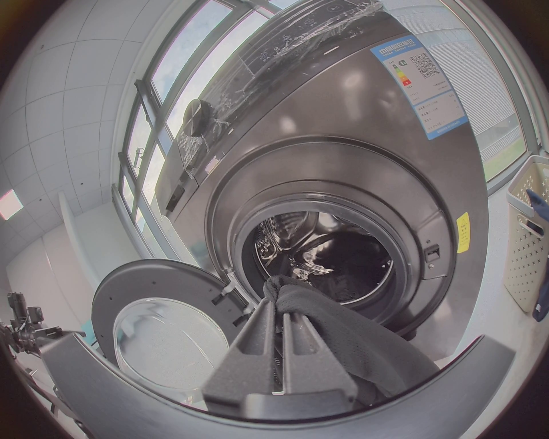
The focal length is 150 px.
the depth at the drum near x=332, y=257? about 21.6 in
the depth at the spot at pixel x=332, y=115? about 5.1 in
the depth at the spot at pixel x=183, y=151? about 9.0 in
the depth at the spot at pixel x=204, y=150? about 8.2 in
the depth at the spot at pixel x=196, y=124? about 7.0 in
the depth at the spot at pixel x=174, y=246? about 78.2 in
For this image, determine the depth of the spot at pixel x=336, y=129. about 5.3 in
Check whether the distance from the camera to the spot at pixel x=351, y=144 is below 9 in. True or false? true
